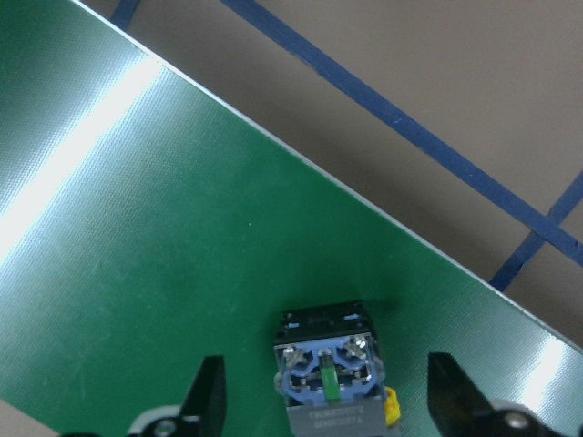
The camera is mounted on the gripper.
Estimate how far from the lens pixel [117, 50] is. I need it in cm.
14.8 cm

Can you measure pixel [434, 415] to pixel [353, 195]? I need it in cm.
7.7 cm

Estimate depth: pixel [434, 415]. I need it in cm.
10.8 cm

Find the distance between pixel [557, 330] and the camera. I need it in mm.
234 mm

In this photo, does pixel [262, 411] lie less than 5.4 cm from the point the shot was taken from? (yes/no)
No

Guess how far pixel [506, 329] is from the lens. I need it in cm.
16.3 cm

